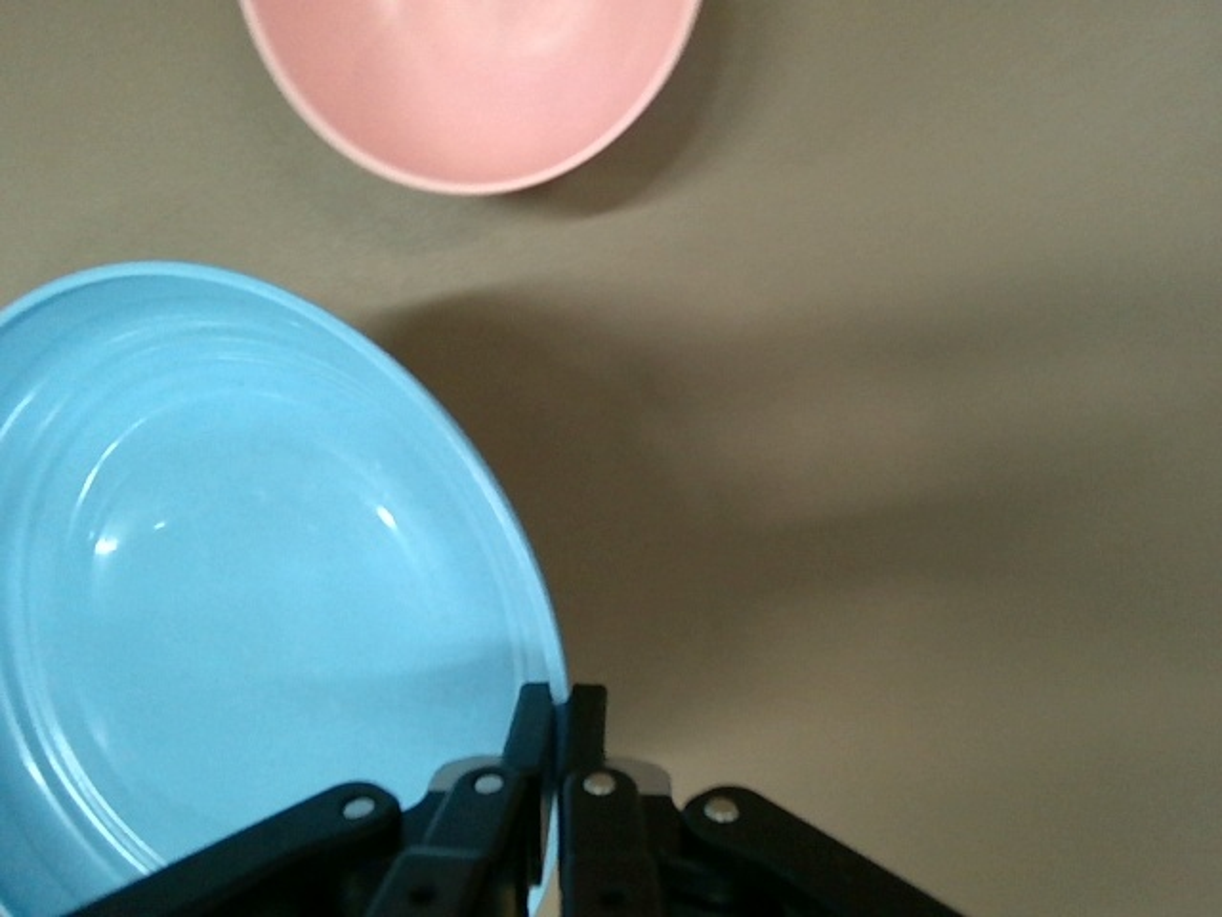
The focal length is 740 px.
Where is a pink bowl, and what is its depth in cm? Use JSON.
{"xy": [455, 96], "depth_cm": 25.0}
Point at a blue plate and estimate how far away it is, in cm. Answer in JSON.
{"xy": [273, 597], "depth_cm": 17.4}
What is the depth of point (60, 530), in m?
0.175
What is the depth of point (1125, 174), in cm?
24.9
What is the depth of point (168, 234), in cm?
28.7
